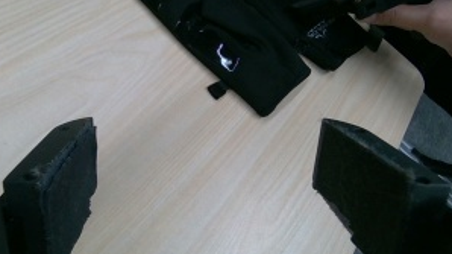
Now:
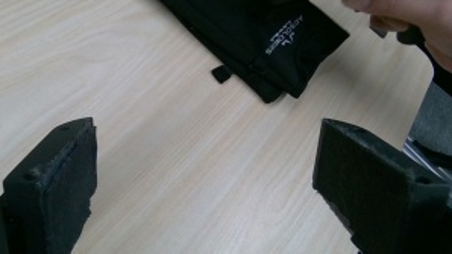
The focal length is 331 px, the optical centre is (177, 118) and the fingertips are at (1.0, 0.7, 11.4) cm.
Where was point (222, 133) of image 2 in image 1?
[217, 147]
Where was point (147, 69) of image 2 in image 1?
[146, 86]
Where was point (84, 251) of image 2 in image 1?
out of view
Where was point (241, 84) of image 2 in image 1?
[236, 99]
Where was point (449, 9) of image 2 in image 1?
[436, 18]
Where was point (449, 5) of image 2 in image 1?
[436, 15]
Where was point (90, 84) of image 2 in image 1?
[90, 102]
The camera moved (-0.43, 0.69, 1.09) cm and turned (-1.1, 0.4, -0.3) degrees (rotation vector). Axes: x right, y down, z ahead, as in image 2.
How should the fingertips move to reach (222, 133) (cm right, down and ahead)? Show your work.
In image 1: (217, 147)
Lens distortion: small
With the camera's turn undone = (217, 147) rotated by (1.1, -0.4, 0.3) degrees = (214, 141)
Shift in x = 214 - 222 = -8 px, too small to triangulate
Depth by eye ~ 25.1 cm
Right of the camera = (x - centre x) * depth / focal length = (222 - 177) * 25.1 / 331 = 3.4 cm
Down from the camera = (y - centre y) * depth / focal length = (133 - 118) * 25.1 / 331 = 1.1 cm
Offset = (right, down, depth) - fingertips = (3.4, 1.1, 25.1) - (1.0, 0.7, 11.4) = (2.4, 0.4, 13.7) cm
Between the fingers? no
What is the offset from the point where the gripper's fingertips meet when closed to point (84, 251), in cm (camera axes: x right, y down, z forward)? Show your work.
In image 1: out of view, so can't triangulate
Depth by eye ~ 18.8 cm
Right of the camera = (x - centre x) * depth / focal length = (84 - 177) * 18.8 / 331 = -5.3 cm
Down from the camera = (y - centre y) * depth / focal length = (251 - 118) * 18.8 / 331 = 7.6 cm
Offset = (right, down, depth) - fingertips = (-5.3, 7.6, 18.8) - (1.0, 0.7, 11.4) = (-6.3, 6.9, 7.4) cm
Between the fingers? no
